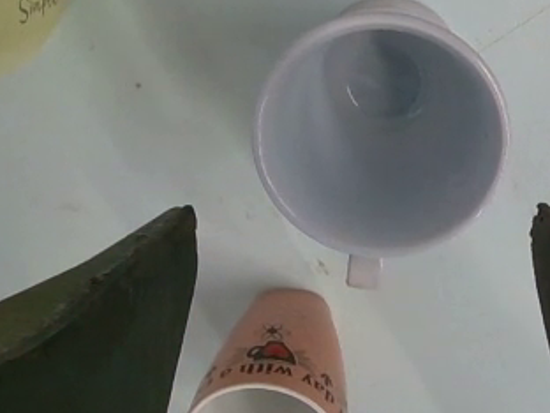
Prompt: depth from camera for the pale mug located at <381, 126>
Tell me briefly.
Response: Roughly 29.8 centimeters.

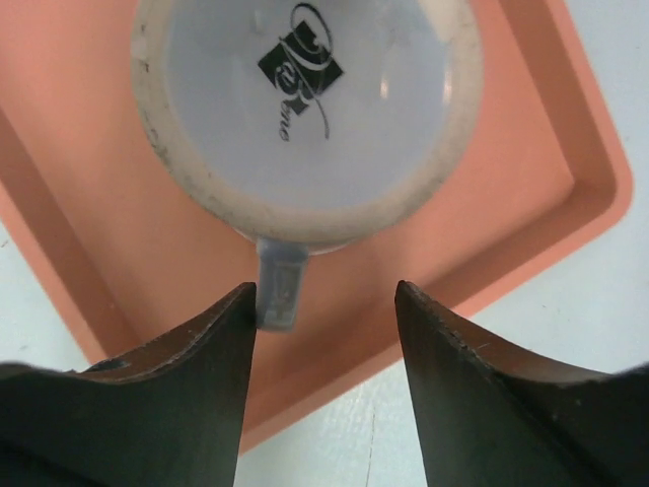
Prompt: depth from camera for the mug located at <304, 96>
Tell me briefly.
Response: Roughly 8.2 centimeters.

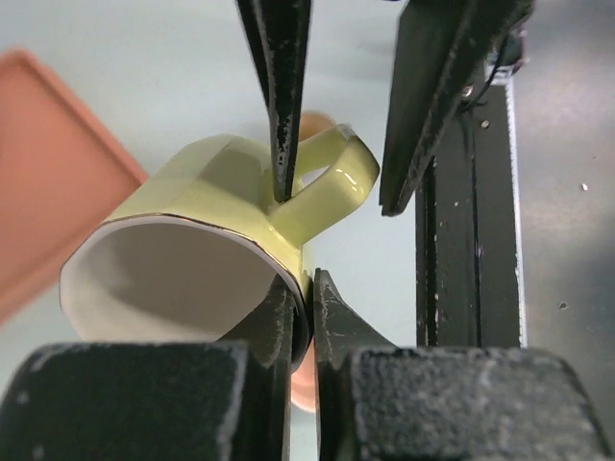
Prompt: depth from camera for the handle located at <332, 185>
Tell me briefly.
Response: Roughly 11.8 centimeters.

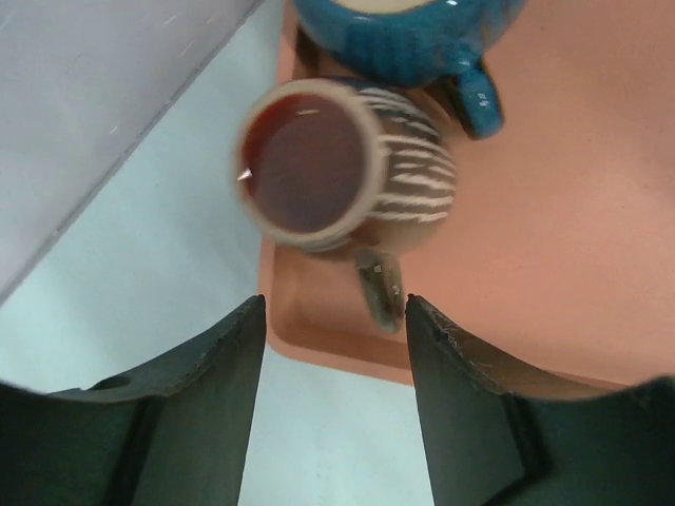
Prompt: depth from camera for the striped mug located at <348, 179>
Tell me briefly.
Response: Roughly 9.4 centimeters.

